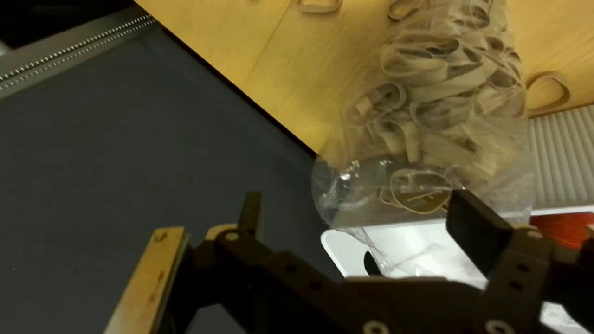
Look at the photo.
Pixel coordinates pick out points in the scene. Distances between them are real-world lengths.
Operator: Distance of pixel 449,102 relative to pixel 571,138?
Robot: Roughly 155mm
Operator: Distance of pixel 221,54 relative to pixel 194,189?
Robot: Roughly 202mm
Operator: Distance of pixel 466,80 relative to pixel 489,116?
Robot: Roughly 34mm
